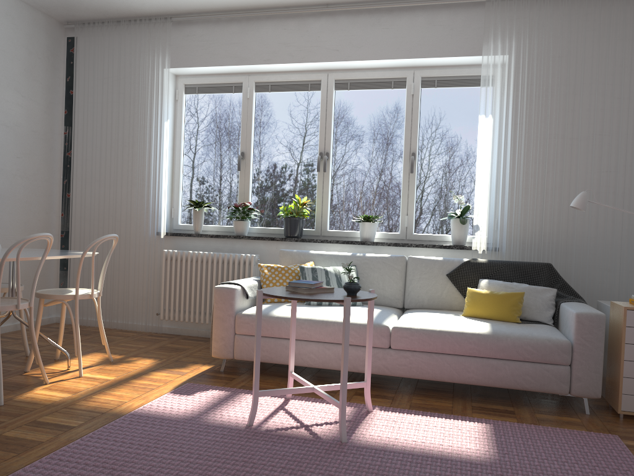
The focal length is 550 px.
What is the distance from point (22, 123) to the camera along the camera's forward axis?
4.90m

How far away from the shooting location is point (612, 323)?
334 centimetres

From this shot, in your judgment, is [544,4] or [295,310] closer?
[295,310]

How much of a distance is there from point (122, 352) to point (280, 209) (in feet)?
5.73

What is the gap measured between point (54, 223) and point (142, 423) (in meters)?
3.31

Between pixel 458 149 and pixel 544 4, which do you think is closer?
pixel 544 4

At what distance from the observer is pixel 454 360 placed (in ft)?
10.9

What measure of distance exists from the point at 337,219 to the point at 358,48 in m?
1.47

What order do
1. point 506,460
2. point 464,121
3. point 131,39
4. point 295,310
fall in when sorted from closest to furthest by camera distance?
point 506,460 < point 295,310 < point 464,121 < point 131,39

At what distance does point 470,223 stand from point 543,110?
105cm

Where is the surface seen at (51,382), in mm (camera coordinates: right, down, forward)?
(-1626, 827, 3365)

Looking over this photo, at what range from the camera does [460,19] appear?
14.4ft

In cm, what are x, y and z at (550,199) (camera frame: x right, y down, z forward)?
(177, -37, 416)

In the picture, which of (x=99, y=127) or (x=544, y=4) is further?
(x=99, y=127)

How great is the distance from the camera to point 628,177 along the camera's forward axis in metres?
4.02

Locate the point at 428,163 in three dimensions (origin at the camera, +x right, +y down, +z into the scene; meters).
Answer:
(0.96, -0.72, 4.72)

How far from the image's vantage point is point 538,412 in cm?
319

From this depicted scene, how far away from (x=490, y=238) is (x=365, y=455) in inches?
94.0

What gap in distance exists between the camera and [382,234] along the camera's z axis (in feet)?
15.7

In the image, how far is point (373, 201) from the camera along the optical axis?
485 centimetres

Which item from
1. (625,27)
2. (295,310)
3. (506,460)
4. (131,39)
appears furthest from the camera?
(131,39)

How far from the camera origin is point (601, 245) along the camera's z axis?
4075 mm

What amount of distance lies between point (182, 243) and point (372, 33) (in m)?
2.48
